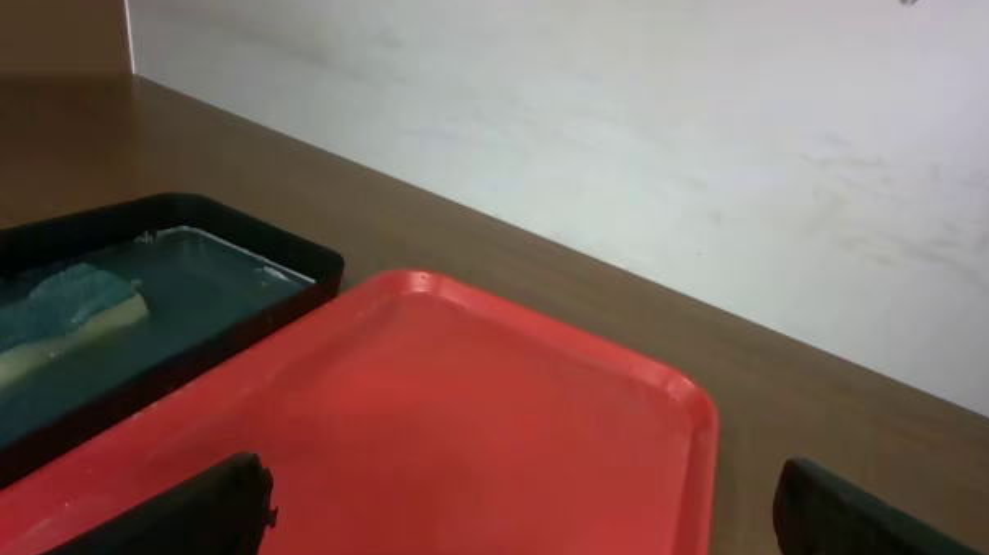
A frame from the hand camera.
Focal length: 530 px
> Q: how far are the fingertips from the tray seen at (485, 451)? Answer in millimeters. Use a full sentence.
The straight-line distance between the gripper tips and the tray seen at (485, 451) is 250 millimeters.
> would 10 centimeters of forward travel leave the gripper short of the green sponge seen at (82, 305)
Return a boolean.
true
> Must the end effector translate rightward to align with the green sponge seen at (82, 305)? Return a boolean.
false
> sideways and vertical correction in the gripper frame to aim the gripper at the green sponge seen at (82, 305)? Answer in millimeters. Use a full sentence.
The alignment correction needed for the green sponge seen at (82, 305) in the tool frame is 281 millimeters to the left and 79 millimeters down.
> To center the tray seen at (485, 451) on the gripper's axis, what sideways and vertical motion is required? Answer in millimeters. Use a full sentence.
The in-plane displacement from the gripper axis to the tray seen at (485, 451) amounts to 23 millimeters to the left and 161 millimeters down.
